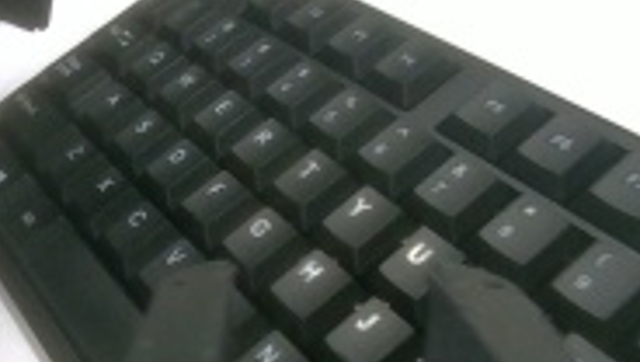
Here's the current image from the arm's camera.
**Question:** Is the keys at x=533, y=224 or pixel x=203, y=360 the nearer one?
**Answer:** Pixel x=203, y=360

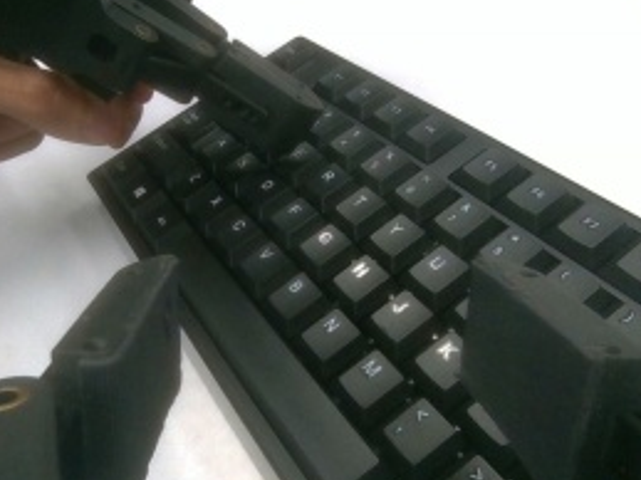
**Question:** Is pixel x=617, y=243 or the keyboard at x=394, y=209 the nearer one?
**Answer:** Pixel x=617, y=243

